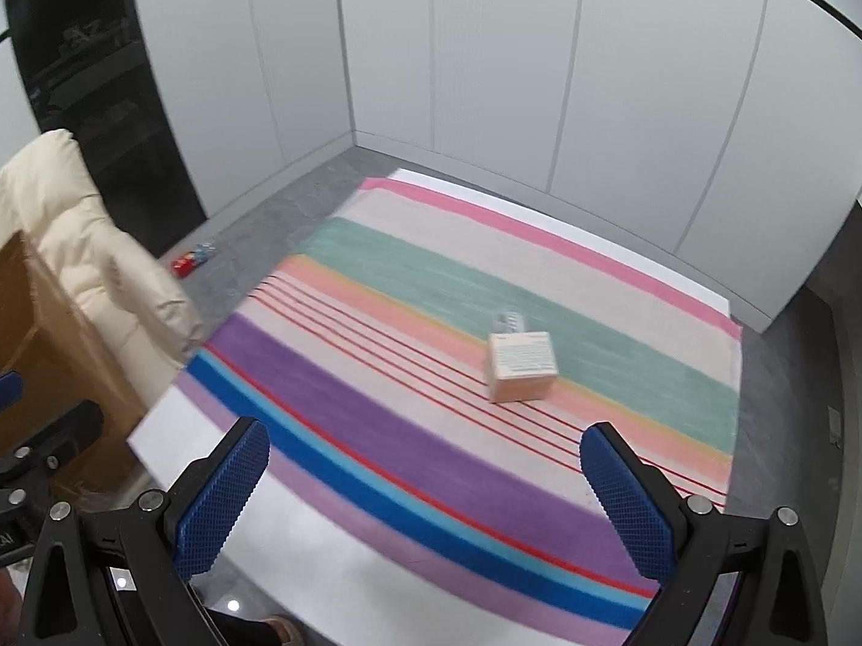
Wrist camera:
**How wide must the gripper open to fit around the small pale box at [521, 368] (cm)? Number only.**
5.9

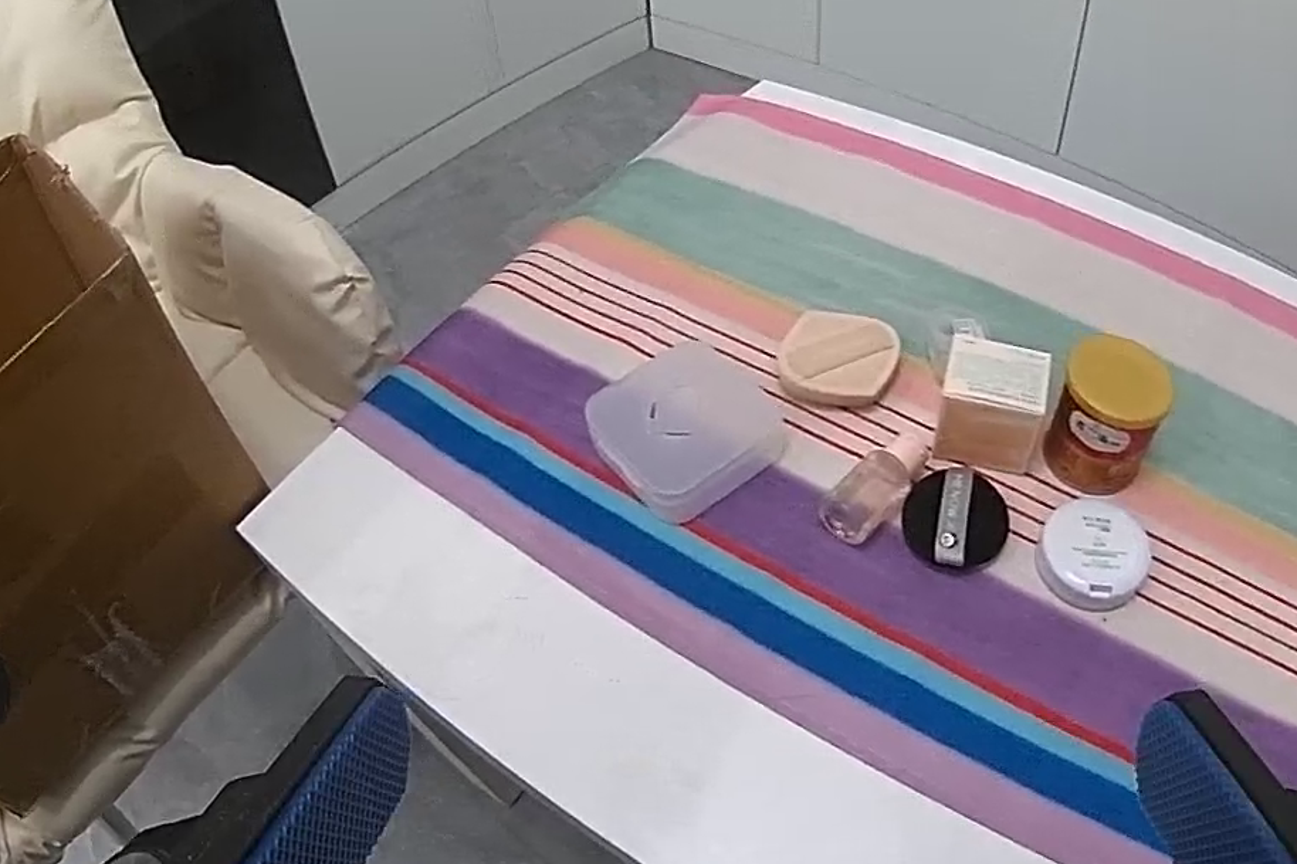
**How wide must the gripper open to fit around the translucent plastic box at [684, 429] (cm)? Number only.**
8.6

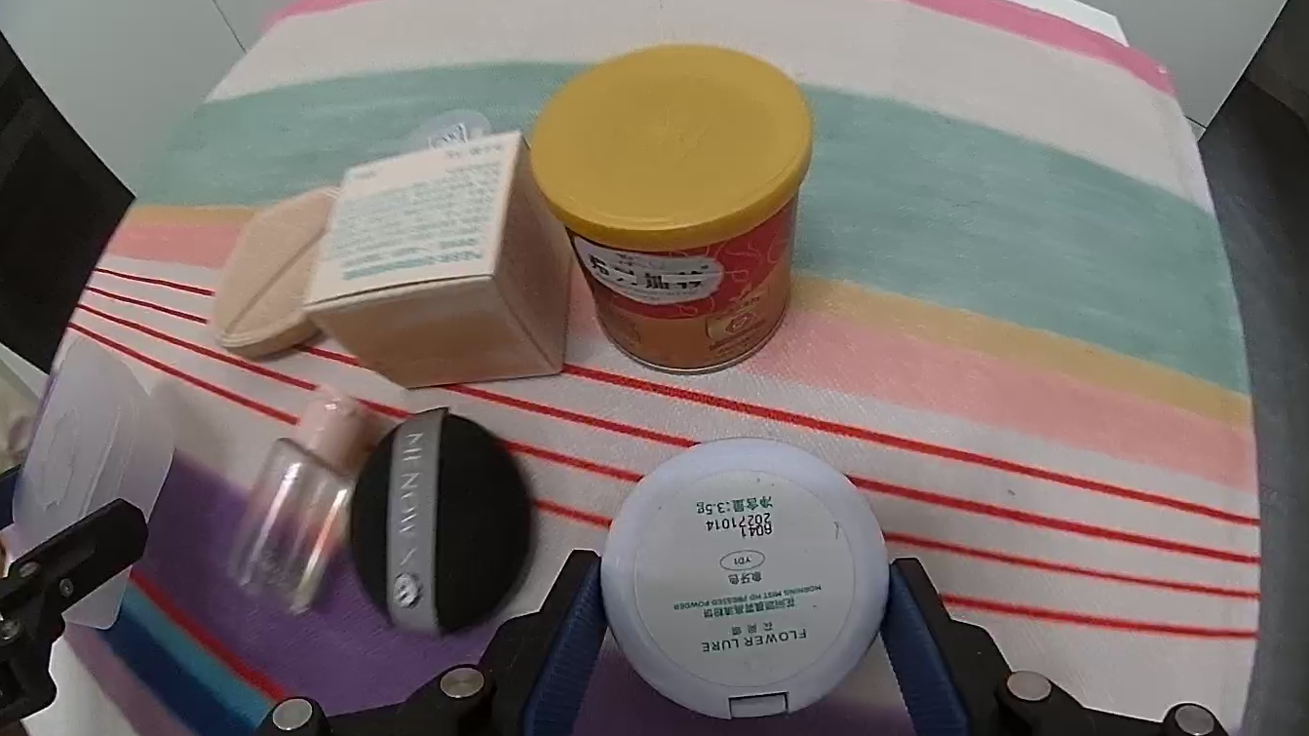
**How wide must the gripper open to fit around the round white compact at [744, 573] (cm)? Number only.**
5.5

